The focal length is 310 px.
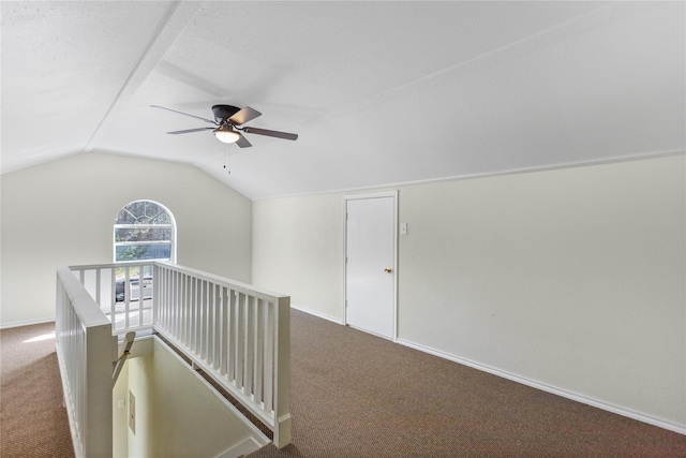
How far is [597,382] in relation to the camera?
253cm

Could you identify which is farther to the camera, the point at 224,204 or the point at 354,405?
the point at 224,204

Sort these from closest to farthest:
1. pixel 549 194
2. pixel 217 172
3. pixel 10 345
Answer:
pixel 549 194
pixel 10 345
pixel 217 172

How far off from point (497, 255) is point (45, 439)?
392cm

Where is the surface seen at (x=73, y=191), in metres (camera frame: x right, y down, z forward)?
(-3.94, -0.55, 4.55)

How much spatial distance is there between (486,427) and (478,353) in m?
1.03

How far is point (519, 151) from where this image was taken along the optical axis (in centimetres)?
272

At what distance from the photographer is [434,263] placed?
3.56 metres

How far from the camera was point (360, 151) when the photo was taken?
11.6ft

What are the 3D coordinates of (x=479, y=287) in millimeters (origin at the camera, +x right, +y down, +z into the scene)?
(1405, 606, 3205)

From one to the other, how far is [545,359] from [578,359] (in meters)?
0.25

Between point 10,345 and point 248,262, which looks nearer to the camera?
point 10,345

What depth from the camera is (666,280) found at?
7.39 ft

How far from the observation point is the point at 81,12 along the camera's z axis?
4.29ft

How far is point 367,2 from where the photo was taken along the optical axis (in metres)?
1.52

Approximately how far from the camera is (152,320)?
3814mm

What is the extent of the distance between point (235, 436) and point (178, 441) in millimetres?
1339

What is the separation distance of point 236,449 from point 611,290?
3.09 metres

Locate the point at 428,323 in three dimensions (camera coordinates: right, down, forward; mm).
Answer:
(990, 1096, 3621)

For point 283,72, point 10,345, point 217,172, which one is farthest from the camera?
point 217,172

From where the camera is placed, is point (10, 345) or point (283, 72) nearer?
point (283, 72)

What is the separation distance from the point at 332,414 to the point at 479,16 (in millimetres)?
2729

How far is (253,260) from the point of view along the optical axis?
646cm
